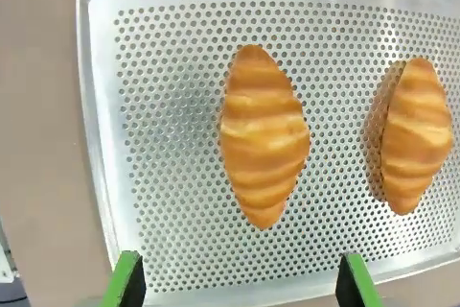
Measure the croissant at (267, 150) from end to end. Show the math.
Actual span ≈ 13.2 cm
Edges: (238, 50), (284, 209)
Span in pixels = √((284 − 238)² + (209 − 50)²) = 166 px
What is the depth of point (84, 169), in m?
0.279
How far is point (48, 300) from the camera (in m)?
0.309
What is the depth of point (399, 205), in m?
0.301
